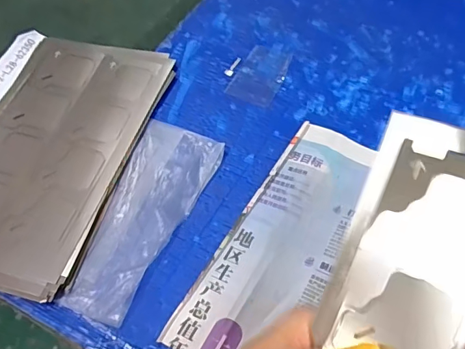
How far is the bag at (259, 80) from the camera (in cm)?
52.5
